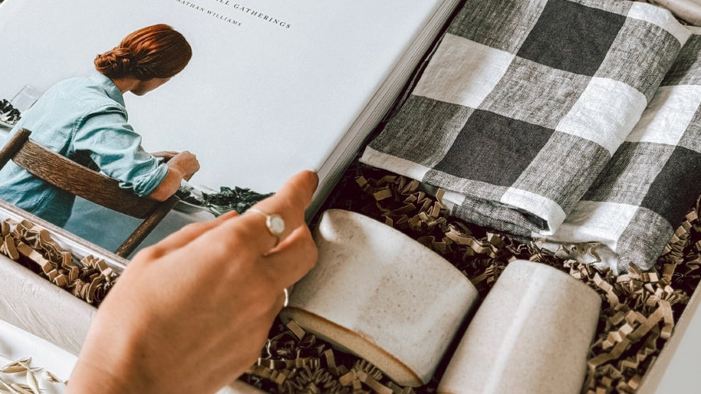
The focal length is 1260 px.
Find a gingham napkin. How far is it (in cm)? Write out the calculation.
Pixel: (529, 100)
Edges: (423, 182), (652, 5)
Size in pixels = sqrt((652 - 423)**2 + (182 - 5)**2) = 289 px
Physical size ~ 17.6 cm
Depth = focal length * physical size / size in pixels = 1260 * 17.6 / 289 = 76.7 cm
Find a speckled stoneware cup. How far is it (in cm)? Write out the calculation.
Pixel: (380, 297)
Edges: (314, 238), (449, 341)
Size in pixels = sqrt((449 - 314)**2 + (341 - 238)**2) = 170 px
Physical size ~ 9.3 cm
Depth = focal length * physical size / size in pixels = 1260 * 9.3 / 170 = 68.9 cm
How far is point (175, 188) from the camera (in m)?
0.722
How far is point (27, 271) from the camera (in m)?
0.716
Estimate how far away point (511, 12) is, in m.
0.808
